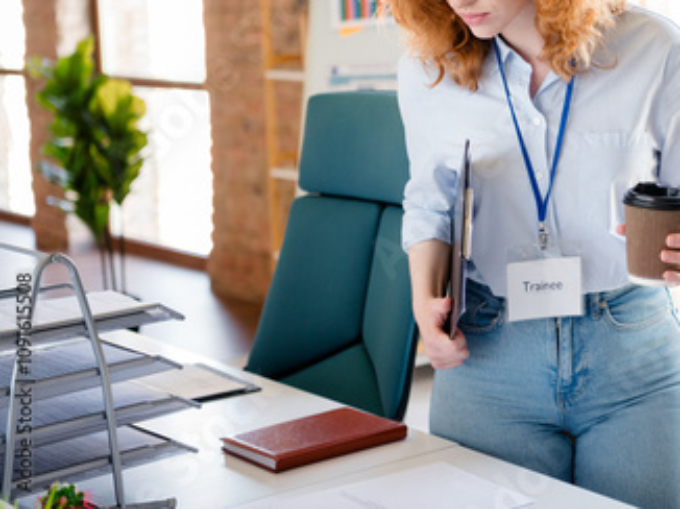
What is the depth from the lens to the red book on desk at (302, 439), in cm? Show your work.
Edge pixels: (221, 439), (406, 427)
Physical size parallel to the image plane ~ 25.3 cm
Size in the image = sqrt((406 - 221)**2 + (439 - 427)**2) = 185 px
Focal length ~ 1230 px
Distance from the camera = focal length * physical size / size in the image = 1230 * 25.3 / 185 = 168.2 cm
